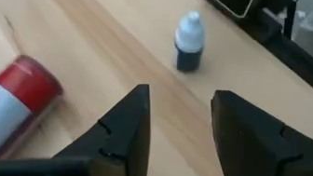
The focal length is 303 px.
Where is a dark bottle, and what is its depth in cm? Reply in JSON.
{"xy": [188, 44], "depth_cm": 17.8}
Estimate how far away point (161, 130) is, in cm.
18.0
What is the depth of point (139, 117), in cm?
7.7
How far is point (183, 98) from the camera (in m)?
0.192
